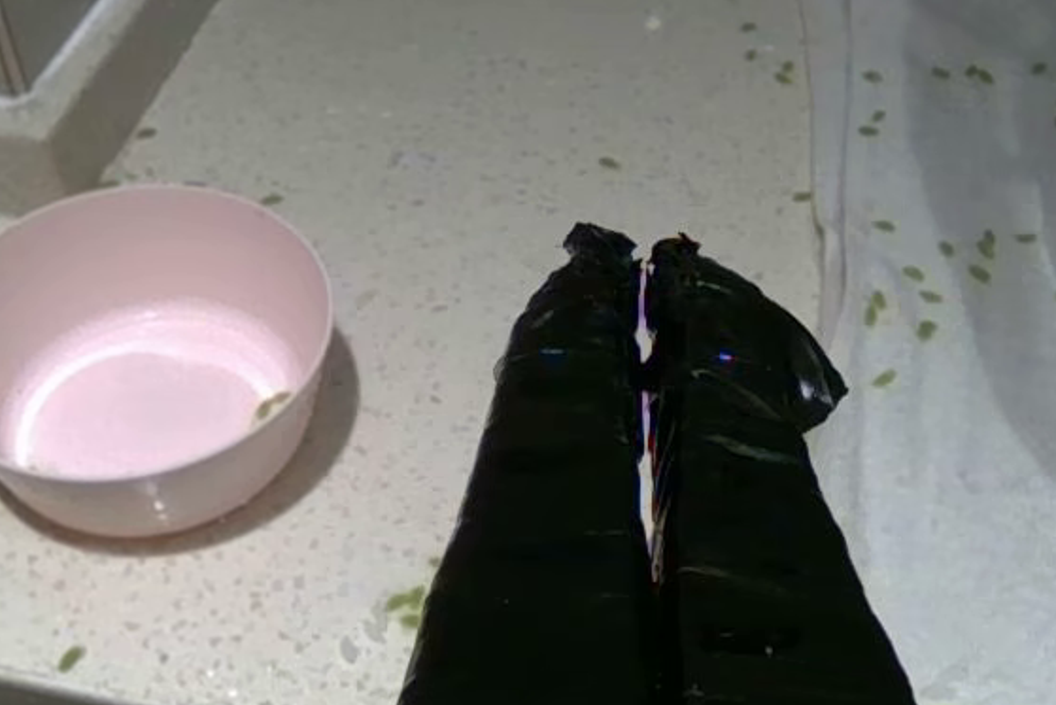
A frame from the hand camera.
Please report the distance between the lens and the pale pink bowl near [125, 335]. Round it.
42 cm
How wide must the gripper open to fit around the pale pink bowl near [125, 335]? Round it.
12 cm
